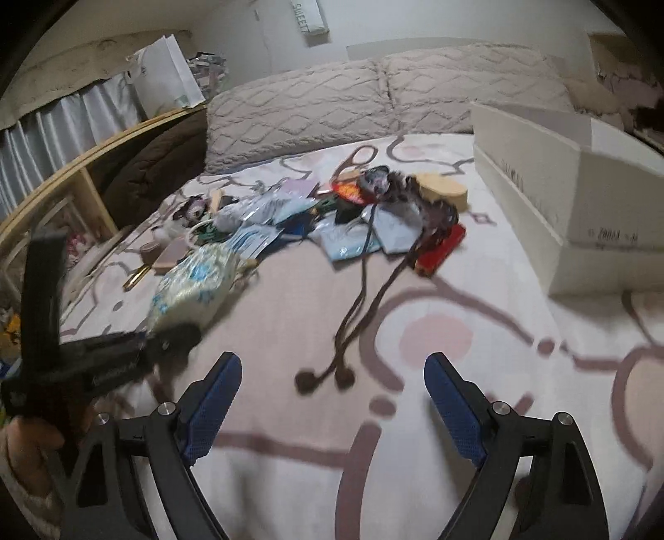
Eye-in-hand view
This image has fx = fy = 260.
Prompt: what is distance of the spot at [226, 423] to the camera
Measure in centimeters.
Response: ~13.6 centimeters

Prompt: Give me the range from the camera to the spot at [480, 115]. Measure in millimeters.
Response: ~254 millimeters

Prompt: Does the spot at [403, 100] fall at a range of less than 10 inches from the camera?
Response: no

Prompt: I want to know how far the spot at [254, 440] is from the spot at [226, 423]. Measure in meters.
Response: ~0.026 meters

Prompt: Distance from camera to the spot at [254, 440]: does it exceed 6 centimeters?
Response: yes

